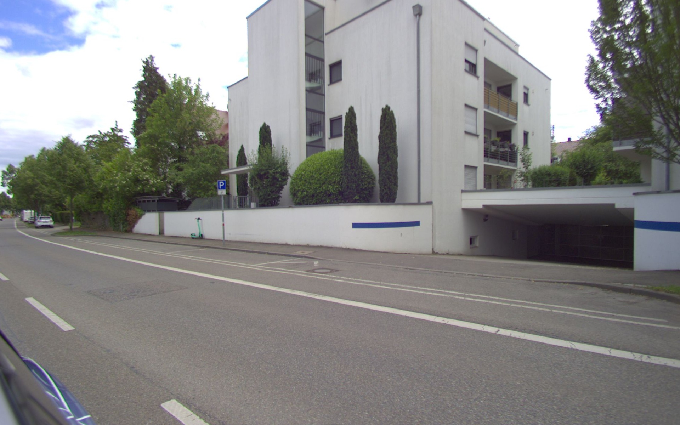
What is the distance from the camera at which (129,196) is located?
89.4 ft

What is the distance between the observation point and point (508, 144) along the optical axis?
21219 mm

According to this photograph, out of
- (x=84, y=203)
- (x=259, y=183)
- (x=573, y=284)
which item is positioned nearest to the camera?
(x=573, y=284)

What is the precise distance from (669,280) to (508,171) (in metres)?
17.2

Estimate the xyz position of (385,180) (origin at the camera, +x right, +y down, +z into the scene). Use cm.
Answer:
(209, -124, 1461)

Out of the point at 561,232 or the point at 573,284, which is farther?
the point at 561,232

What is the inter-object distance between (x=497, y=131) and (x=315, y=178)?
14534mm

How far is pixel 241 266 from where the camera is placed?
423 inches

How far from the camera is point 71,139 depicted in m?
31.3

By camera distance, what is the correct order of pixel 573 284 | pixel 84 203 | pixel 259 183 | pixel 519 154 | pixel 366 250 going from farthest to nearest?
pixel 84 203 > pixel 519 154 > pixel 259 183 > pixel 366 250 > pixel 573 284

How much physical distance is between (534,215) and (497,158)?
4.42 meters

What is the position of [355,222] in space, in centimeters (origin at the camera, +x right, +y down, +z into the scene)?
(75, 42, 1300)

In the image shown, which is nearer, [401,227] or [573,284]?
[573,284]

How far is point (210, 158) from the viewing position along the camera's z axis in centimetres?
2811

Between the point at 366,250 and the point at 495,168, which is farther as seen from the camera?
the point at 495,168

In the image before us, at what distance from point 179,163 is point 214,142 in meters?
3.61

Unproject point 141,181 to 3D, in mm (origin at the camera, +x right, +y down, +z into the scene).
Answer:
(-14788, -2207, 27048)

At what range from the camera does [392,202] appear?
579 inches

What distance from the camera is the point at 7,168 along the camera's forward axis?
1956 inches

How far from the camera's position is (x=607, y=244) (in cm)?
2229

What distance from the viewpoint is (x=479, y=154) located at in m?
17.8

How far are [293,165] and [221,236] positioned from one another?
5.23 metres

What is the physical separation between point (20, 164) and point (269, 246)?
5655 cm
